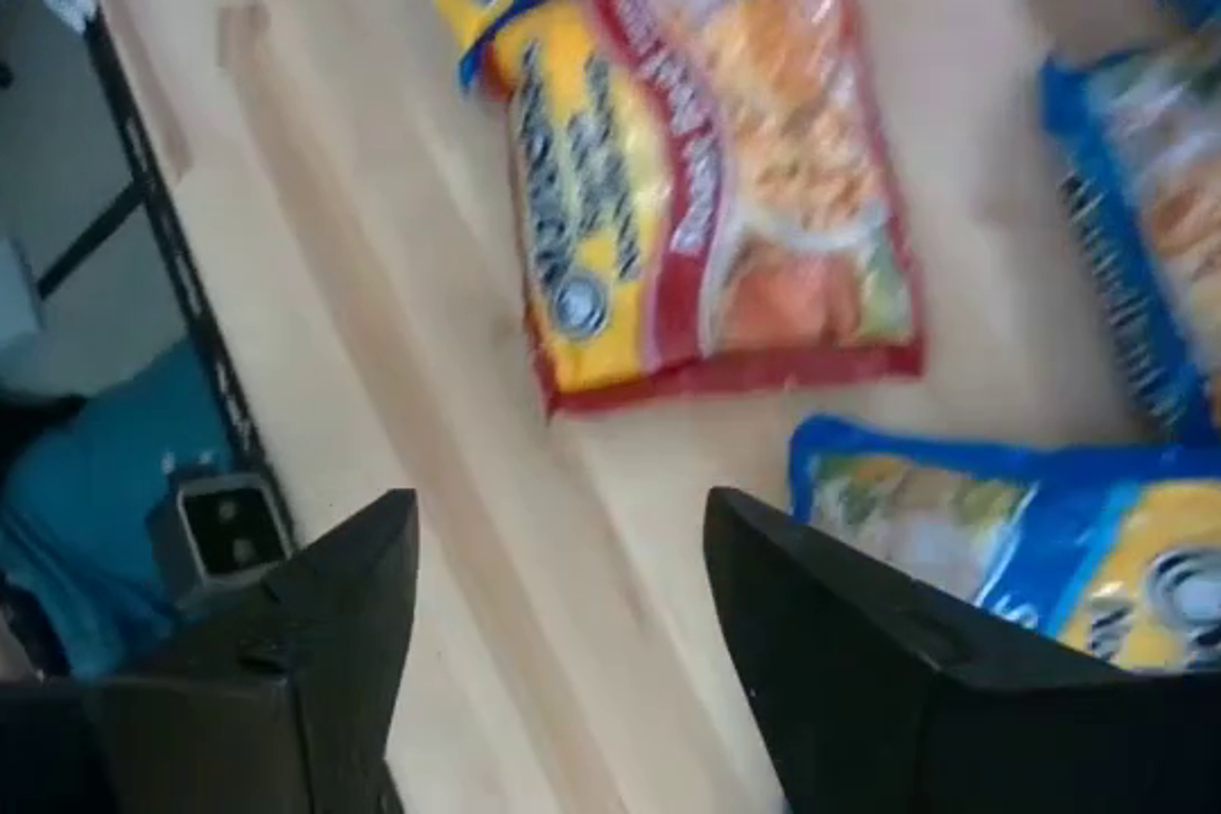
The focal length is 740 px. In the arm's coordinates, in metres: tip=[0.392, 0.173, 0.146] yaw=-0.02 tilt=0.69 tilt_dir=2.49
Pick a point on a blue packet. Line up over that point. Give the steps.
Blue packet: at (1014, 555)
Spot straight below the gripper: (787, 478)
Offset right in the image ≈ 0.054 m
Offset up in the image ≈ -0.015 m
Image right, in the arm's axes = (cos(yaw), sin(yaw)) = (cos(-0.02), sin(-0.02)) = (1.000, -0.020)
Image up, in the arm's axes = (-sin(yaw), cos(yaw)) = (0.020, 1.000)
Move = offset right * image right + offset up * image up = 0.054 * (1.000, -0.020) + (-0.015) * (0.020, 1.000) = (0.054, -0.016) m
Target = tip + move = (0.392, 0.173) + (0.054, -0.016) = (0.446, 0.157) m
Distance to move = sqrt(0.054^2 + (-0.016)^2) = 0.056 m
Lined up before the move (within 0.02 m)? 0.056 >= 0.02, so no
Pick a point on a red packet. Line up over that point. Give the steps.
Red packet: at (717, 204)
Spot straight below the gripper: (787, 478)
Offset right in the image ≈ -0.016 m
Offset up in the image ≈ 0.079 m
Image right, in the arm's axes = (cos(yaw), sin(yaw)) = (cos(-0.02), sin(-0.02)) = (1.000, -0.020)
Image up, in the arm's axes = (-sin(yaw), cos(yaw)) = (0.020, 1.000)
Move = offset right * image right + offset up * image up = -0.016 * (1.000, -0.020) + 0.079 * (0.020, 1.000) = (-0.014, 0.079) m
Target = tip + move = (0.392, 0.173) + (-0.014, 0.079) = (0.378, 0.252) m
Distance to move = sqrt((-0.014)^2 + 0.079^2) = 0.080 m
Lined up before the move (within 0.02 m)? 0.080 >= 0.02, so no
